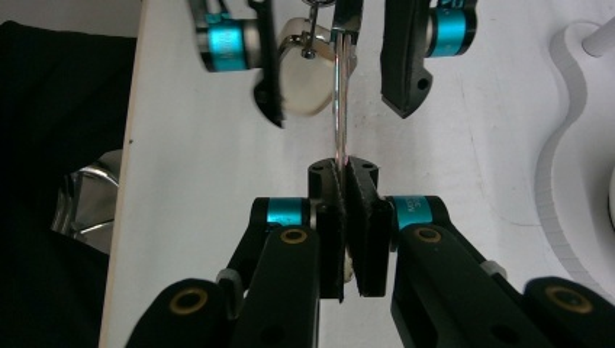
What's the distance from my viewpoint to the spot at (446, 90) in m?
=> 0.264 m.
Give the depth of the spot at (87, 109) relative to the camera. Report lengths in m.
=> I'd say 0.363 m.
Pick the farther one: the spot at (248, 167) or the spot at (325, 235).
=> I'd go with the spot at (248, 167).
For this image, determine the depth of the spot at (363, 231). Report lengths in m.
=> Close to 0.076 m.
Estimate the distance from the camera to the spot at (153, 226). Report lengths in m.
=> About 0.209 m from the camera.
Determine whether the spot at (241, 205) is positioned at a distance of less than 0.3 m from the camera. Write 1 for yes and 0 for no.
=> 1
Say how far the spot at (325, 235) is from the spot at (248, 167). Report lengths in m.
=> 0.159 m or so.
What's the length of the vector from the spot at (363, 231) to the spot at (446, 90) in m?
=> I get 0.230 m.
